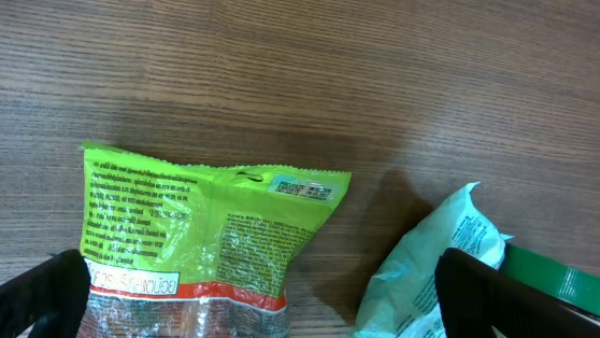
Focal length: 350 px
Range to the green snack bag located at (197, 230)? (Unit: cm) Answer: 17.9
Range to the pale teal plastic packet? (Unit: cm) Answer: 21.4
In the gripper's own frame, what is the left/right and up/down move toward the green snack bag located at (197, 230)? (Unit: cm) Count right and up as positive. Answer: -3.4, -4.6
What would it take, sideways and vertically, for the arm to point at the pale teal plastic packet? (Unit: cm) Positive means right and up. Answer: +8.3, -11.3
